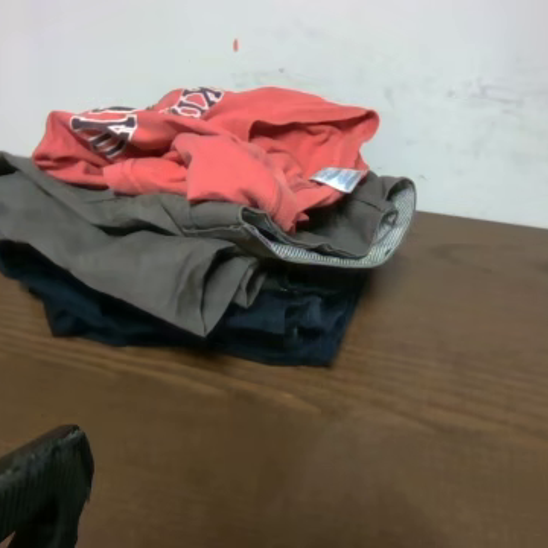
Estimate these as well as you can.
From the wrist camera view, is the black cloth garment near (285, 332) on the gripper's left side? Yes or no?
Answer: Yes.
Current distance from fingertips to the small white tag?
Answer: 0.30 m, roughly.
How far must you still advance to be level with the black cloth garment?
Answer: 0.21 m.
